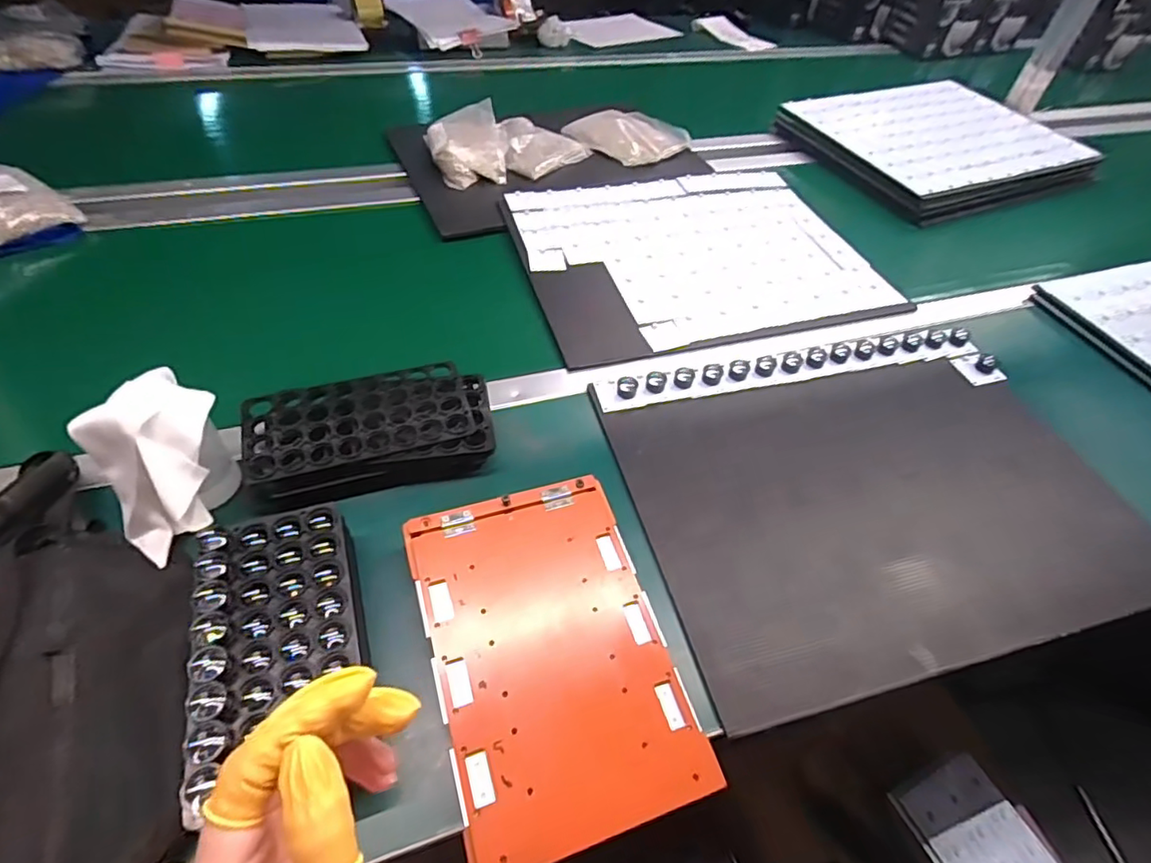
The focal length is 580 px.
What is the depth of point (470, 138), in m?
0.889
